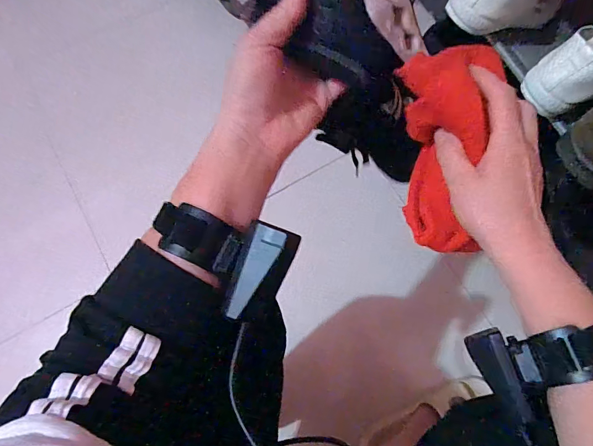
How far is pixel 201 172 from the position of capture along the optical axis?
0.894ft

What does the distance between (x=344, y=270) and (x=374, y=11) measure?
575mm

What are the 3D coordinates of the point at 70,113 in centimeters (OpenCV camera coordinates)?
(-62.1, -29.9, 109.6)

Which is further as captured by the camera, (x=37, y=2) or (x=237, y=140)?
(x=37, y=2)

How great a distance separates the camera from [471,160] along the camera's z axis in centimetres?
31.3

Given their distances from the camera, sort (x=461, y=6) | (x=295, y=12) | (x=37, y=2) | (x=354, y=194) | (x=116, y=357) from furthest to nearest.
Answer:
(x=37, y=2)
(x=354, y=194)
(x=461, y=6)
(x=295, y=12)
(x=116, y=357)

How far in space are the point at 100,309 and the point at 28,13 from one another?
130.4 cm

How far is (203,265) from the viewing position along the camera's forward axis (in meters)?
0.264

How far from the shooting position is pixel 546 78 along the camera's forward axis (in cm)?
43.9

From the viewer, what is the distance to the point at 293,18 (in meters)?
0.268

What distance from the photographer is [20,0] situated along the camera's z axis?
1.159 meters

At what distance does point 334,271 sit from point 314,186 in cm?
18.4

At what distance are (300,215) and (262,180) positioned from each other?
51.7 cm

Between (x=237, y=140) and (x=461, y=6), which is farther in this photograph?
(x=461, y=6)

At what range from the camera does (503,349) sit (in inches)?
11.23

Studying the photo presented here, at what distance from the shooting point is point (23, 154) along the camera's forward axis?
3.063ft

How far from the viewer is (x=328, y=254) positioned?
0.801 meters

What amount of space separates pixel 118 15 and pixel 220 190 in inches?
57.43

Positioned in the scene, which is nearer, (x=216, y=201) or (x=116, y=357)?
(x=116, y=357)

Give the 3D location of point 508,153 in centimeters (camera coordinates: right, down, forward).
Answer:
(15.9, -5.2, 28.3)

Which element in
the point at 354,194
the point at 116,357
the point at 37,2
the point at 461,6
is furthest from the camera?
the point at 37,2

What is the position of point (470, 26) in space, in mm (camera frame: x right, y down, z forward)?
(216, -241, 475)

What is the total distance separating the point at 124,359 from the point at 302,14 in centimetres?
25.5
